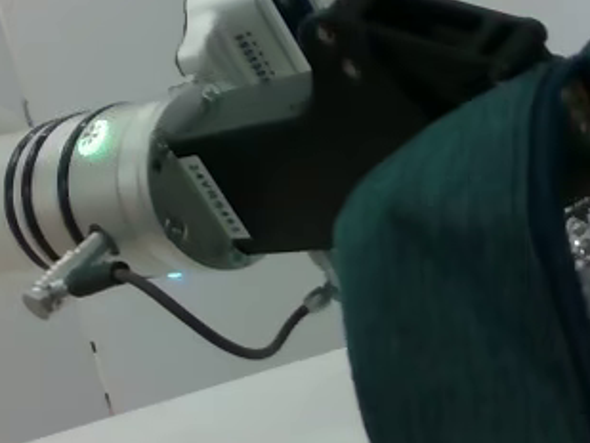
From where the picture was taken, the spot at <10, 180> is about 39cm away.
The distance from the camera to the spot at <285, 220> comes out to 34cm.
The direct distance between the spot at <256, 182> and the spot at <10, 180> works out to 10cm.
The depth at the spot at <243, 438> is 61cm.
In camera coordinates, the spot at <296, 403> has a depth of 65cm.
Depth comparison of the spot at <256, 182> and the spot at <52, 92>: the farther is the spot at <52, 92>.
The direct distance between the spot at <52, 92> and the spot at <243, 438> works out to 91cm.
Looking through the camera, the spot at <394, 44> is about 28cm away.
